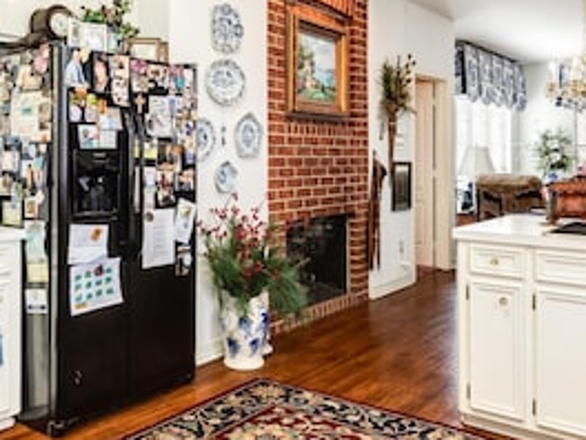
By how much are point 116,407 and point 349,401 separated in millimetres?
1114

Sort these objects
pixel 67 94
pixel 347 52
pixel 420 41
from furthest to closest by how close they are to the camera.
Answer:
pixel 420 41 > pixel 347 52 > pixel 67 94

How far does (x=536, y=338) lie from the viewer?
2913 millimetres

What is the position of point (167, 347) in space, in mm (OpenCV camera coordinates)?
(-643, 629, 3375)

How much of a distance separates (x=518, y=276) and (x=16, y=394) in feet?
7.28

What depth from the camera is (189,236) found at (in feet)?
11.2

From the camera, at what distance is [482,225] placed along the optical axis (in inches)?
126

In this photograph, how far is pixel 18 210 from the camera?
2853mm

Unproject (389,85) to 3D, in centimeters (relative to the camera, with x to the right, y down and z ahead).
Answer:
(79, -114, 560)

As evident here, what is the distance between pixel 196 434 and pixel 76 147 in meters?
1.33

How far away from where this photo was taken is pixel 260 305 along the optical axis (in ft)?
12.7

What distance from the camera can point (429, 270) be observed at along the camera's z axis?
22.8 ft

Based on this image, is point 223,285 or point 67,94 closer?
point 67,94

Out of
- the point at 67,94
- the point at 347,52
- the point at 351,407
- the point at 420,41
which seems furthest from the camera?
the point at 420,41

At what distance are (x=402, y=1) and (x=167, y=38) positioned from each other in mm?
2951

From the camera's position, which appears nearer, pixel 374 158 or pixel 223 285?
pixel 223 285

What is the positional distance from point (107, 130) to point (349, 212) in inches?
104

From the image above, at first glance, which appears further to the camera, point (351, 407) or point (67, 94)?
point (351, 407)

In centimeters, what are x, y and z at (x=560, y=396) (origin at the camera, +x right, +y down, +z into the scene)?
(105, 69, 289)

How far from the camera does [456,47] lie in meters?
7.70

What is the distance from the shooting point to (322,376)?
147 inches

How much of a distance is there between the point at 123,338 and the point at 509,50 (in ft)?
24.3

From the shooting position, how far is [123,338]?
3.13 m
